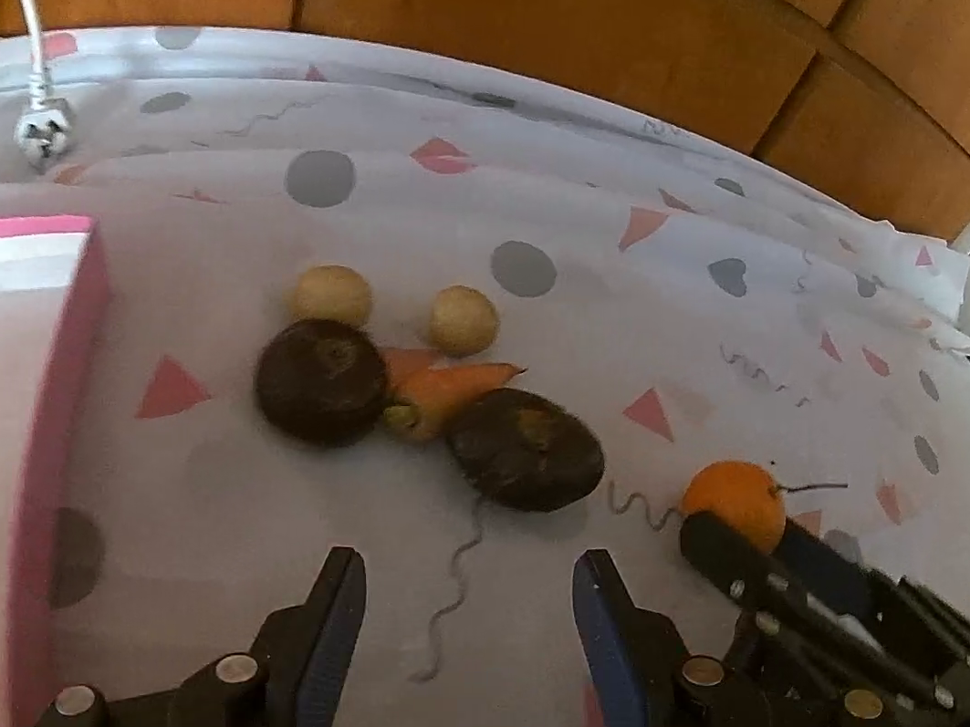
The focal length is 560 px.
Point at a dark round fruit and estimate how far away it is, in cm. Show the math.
Location: (322, 380)
Endpoints: (259, 361), (384, 402)
Size in the image = √((384 - 259)² + (402 - 361)²) = 132 px
Physical size ≈ 4.0 cm
Depth = focal length × physical size / size in the image = 560 × 4.0 / 132 = 17.0 cm
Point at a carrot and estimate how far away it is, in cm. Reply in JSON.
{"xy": [433, 392], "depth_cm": 17.7}
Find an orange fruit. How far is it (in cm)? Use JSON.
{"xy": [737, 492], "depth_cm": 17.8}
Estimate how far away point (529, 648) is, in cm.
15.3
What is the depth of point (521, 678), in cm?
14.6
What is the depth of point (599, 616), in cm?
9.4
